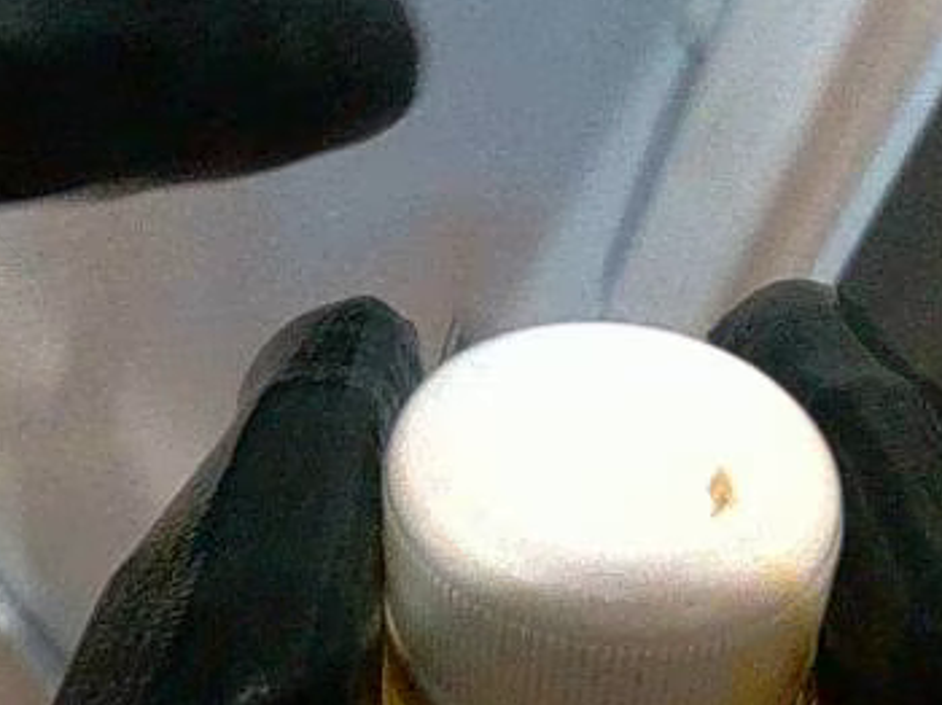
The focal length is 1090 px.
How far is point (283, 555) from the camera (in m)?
0.060
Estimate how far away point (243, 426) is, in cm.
7.3
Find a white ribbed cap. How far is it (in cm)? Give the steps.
Pixel: (612, 523)
Edge pixels: (388, 569), (832, 569)
Size in pixels = 832 - 388 = 444 px
Real size ≈ 2.6 cm
Distance = focal length * real size / size in pixels = 1090 * 2.6 / 444 = 6.4 cm
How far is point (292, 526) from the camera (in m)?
0.062
